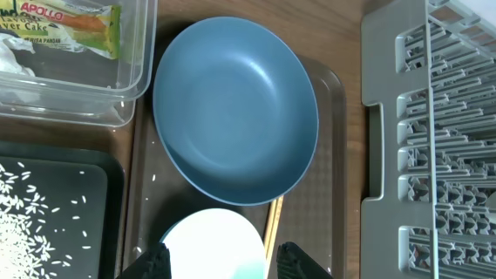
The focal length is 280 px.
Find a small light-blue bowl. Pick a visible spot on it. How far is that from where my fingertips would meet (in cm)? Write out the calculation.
Where the fingertips would meet: pixel (218, 257), depth ≈ 9.5 cm
Small light-blue bowl: pixel (235, 113), depth ≈ 34.6 cm
Forward = object depth − fingertip depth = 34.6 − 9.5 = 25.1 cm
Right of the fingertips ≈ 1.8 cm
Down from the fingertips ≈ -8.7 cm
Total distance = √(forward² + right² + down²) = √(25.1² + 1.8² + (-8.7)²) = 26.6 cm
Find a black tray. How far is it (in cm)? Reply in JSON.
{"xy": [56, 165], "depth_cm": 25.6}
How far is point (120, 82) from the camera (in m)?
0.28
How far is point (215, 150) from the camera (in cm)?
33.0
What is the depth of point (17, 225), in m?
0.24
